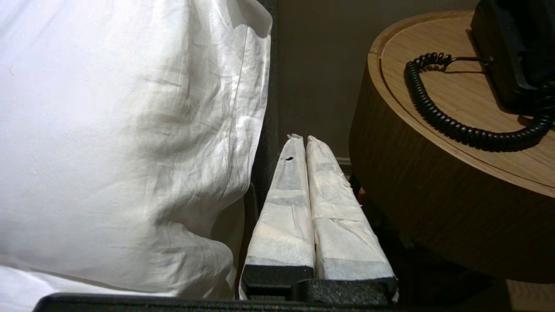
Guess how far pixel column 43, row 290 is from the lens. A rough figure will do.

19 cm

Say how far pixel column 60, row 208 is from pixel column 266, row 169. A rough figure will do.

40 cm

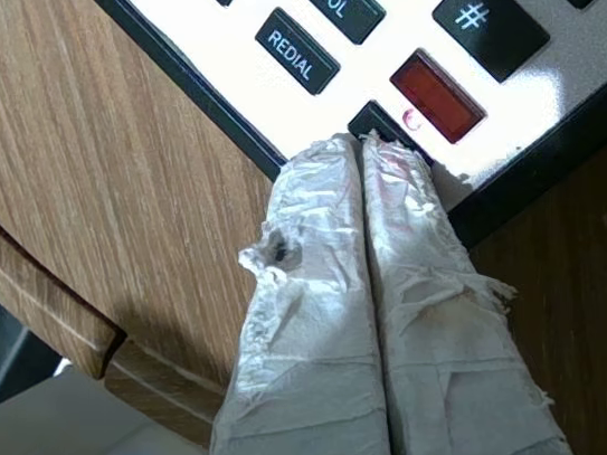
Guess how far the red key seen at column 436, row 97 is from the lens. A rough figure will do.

11 cm

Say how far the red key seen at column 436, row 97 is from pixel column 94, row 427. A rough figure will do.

24 cm

